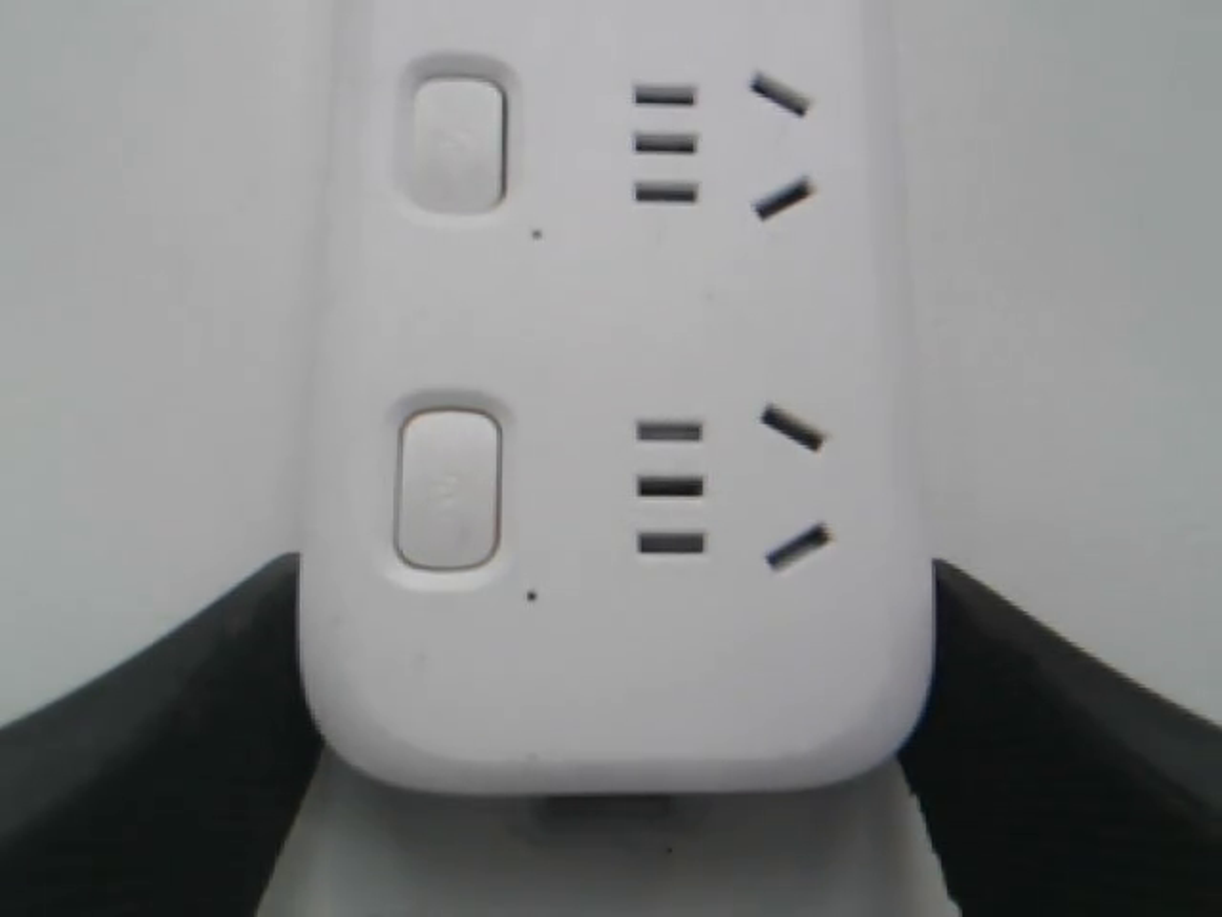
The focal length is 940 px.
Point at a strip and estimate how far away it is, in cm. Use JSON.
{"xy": [611, 381], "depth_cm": 9.6}
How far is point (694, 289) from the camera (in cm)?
10.0
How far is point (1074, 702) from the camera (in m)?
0.082
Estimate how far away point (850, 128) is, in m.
0.107
